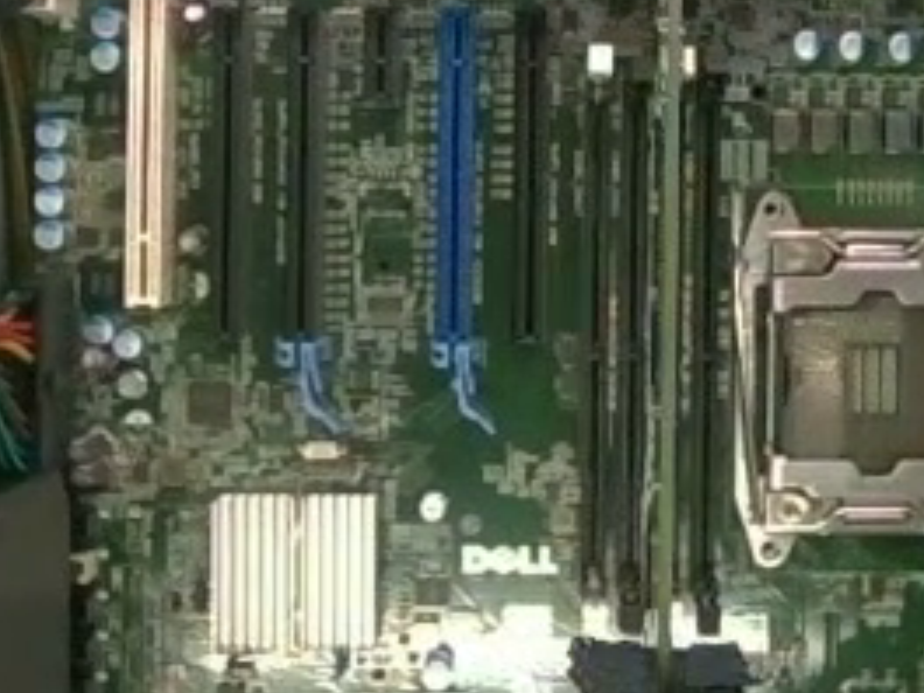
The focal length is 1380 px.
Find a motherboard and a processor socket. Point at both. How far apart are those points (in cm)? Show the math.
Motherboard: at (652, 239), depth ~ 37.9 cm
Processor socket: at (869, 334), depth ~ 38.0 cm
Difference in the image plane ~ 6.5 cm
Depth difference = 38.0 - 37.9 = 0.1 cm
Distance = sqrt(difference in the image plane**2 + depth difference**2) = sqrt(6.5**2 + 0.1**2) = 6.5 cm
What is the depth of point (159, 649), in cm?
37.5
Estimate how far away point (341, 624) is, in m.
0.37
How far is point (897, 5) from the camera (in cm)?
38.4
